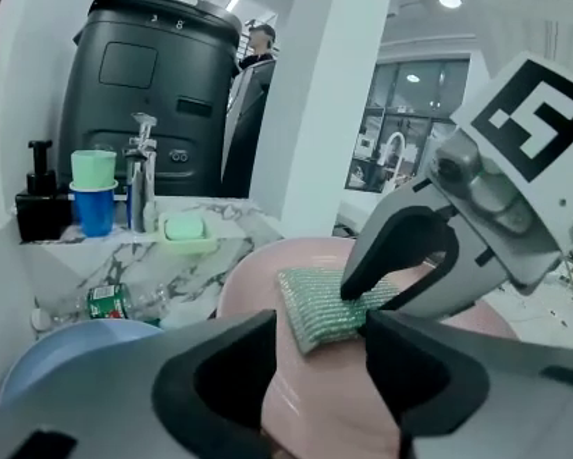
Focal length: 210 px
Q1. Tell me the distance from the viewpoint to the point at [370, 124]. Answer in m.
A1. 5.605

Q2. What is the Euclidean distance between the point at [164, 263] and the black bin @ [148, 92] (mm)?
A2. 520

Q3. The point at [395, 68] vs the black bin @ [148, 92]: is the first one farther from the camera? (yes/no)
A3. yes

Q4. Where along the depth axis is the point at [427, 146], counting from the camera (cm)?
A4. 445.3

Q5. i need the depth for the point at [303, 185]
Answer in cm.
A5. 54.5

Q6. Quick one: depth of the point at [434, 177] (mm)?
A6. 121

